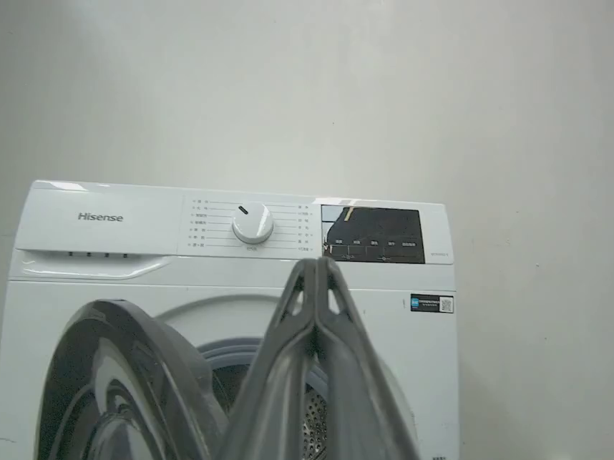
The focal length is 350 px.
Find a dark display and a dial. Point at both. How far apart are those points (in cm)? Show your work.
Dark display: at (373, 235), depth ~ 51.4 cm
Dial: at (252, 222), depth ~ 48.7 cm
Gap in the image plane ~ 17.3 cm
Depth gap = 51.4 - 48.7 = 2.7 cm
Total distance = sqrt(gap in the image plane**2 + depth gap**2) = sqrt(17.3**2 + 2.7**2) = 17.5 cm
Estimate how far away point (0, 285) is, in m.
0.908
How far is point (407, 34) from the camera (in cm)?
113.3
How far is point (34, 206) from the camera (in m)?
0.451
